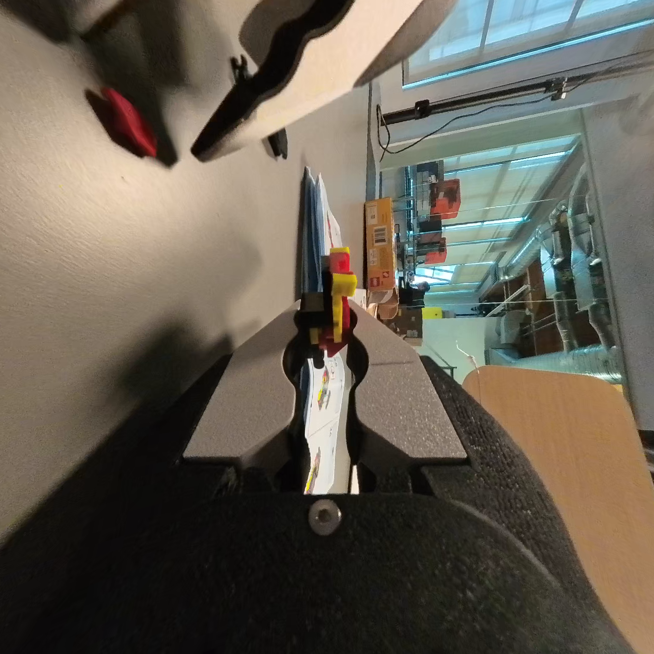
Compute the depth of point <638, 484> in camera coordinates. 35.8 centimeters
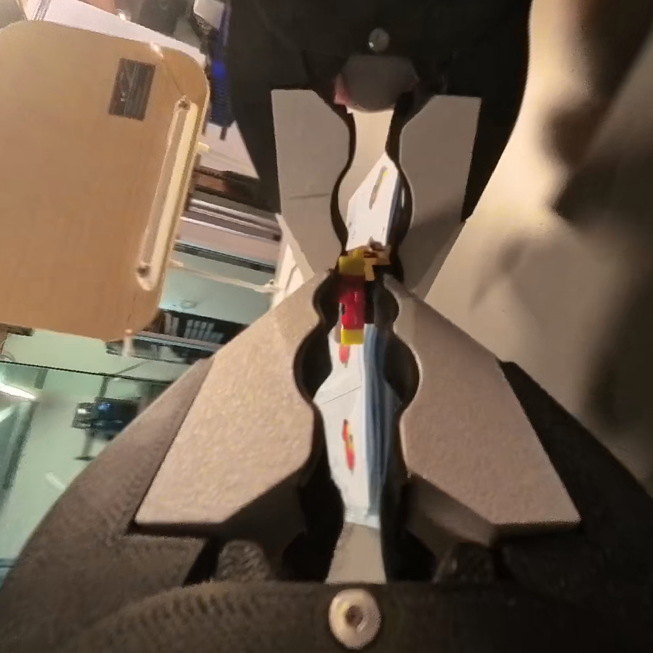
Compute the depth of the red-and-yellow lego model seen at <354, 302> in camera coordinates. 14.5 centimeters
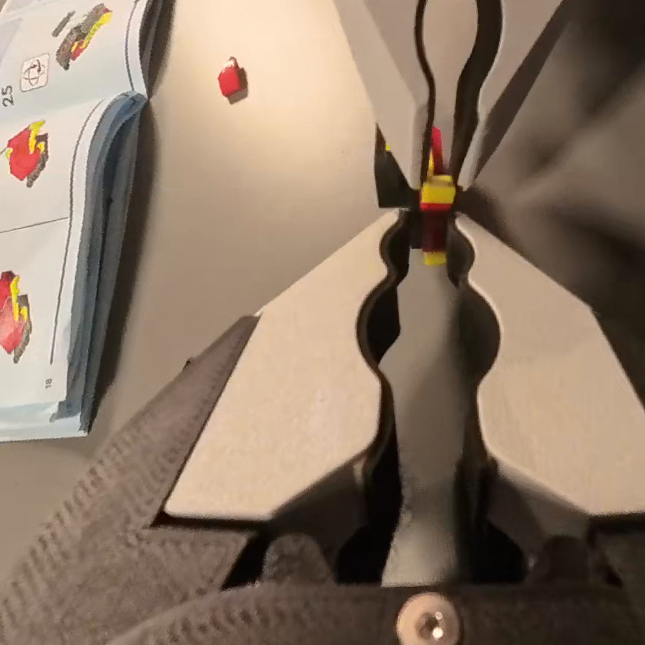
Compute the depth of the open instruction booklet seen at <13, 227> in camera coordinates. 22.0 centimeters
